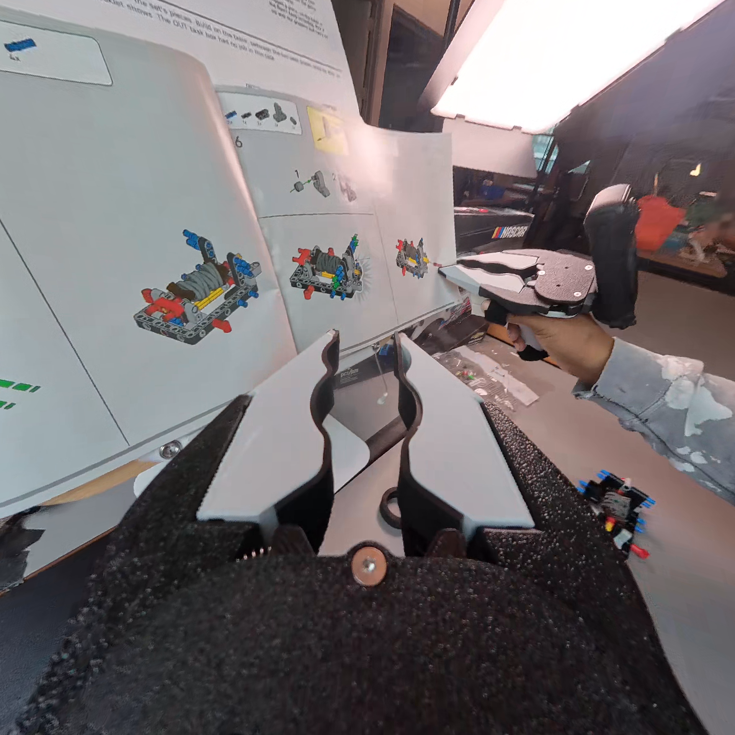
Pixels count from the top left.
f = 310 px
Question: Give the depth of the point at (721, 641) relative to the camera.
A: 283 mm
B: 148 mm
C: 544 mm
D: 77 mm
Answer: A

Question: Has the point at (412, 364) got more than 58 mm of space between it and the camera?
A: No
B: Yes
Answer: B

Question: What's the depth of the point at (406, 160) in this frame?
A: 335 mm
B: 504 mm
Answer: A

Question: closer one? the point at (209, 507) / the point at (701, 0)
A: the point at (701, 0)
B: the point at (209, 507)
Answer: B

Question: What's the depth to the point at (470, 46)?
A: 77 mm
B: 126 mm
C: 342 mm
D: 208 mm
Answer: C

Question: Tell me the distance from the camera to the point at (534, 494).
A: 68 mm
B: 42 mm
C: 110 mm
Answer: A

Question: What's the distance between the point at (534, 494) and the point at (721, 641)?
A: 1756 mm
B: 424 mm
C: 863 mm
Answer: B

